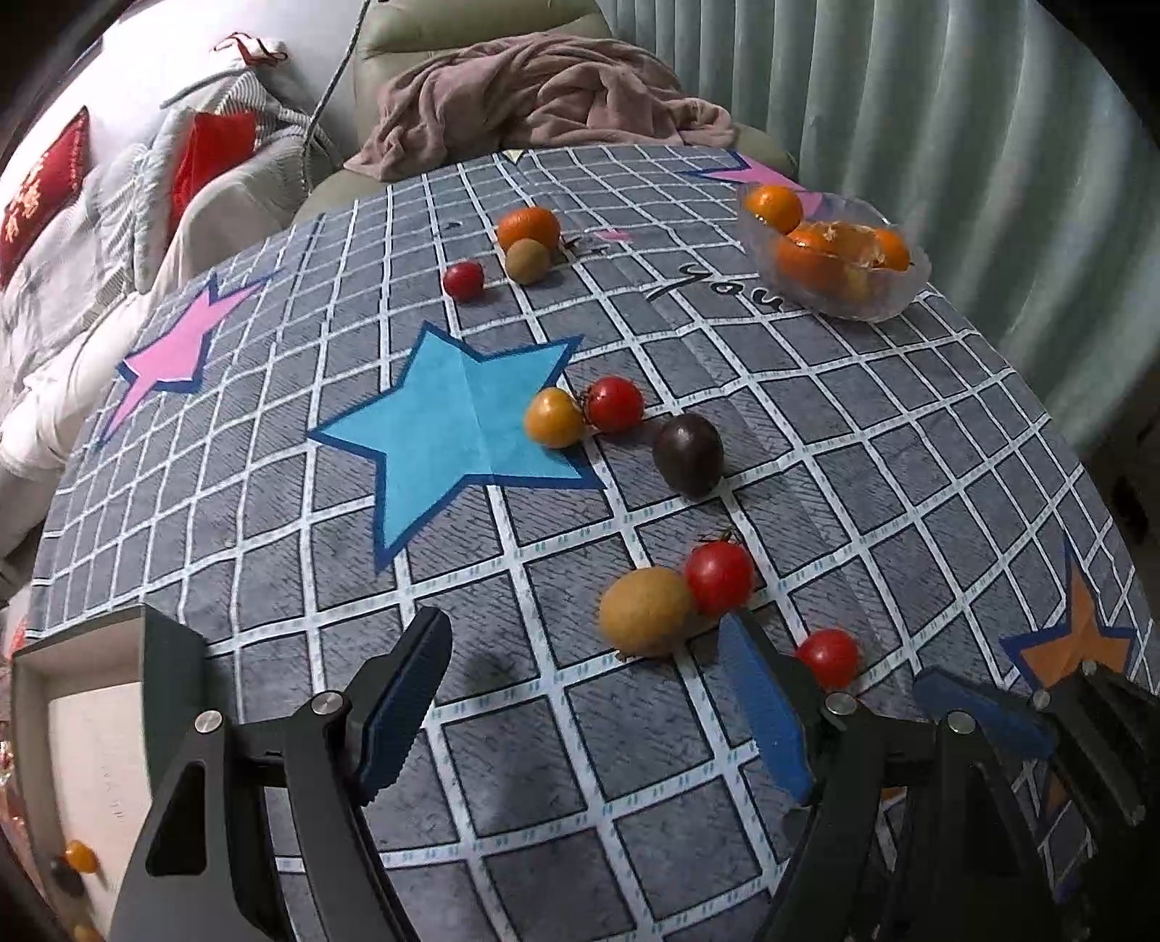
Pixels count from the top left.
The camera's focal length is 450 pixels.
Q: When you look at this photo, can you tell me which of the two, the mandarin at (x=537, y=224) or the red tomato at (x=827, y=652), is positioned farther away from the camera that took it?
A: the mandarin
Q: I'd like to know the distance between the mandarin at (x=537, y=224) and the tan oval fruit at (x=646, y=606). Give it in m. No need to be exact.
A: 0.22 m
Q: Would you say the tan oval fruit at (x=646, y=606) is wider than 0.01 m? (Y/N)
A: Y
